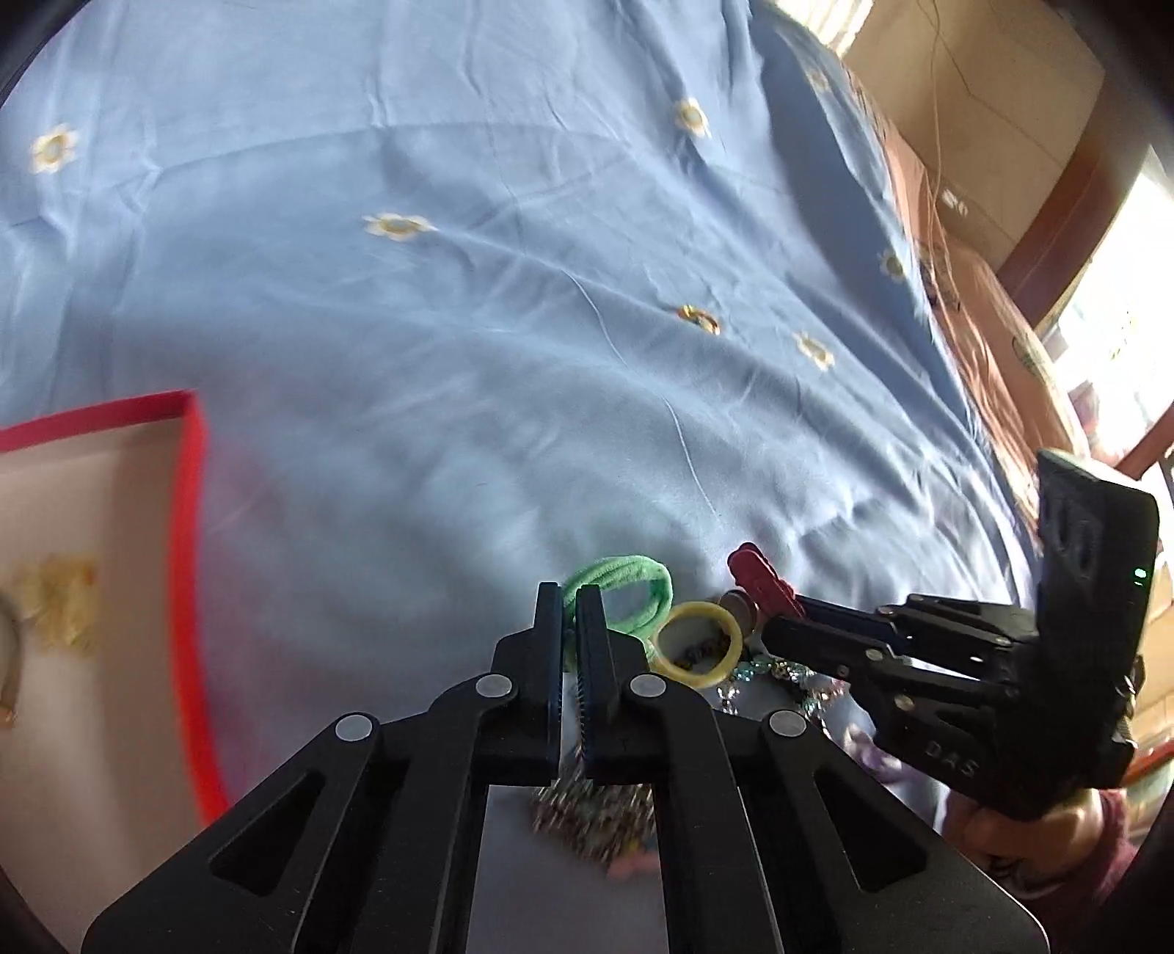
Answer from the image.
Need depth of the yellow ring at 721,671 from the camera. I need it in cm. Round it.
15 centimetres, roughly.

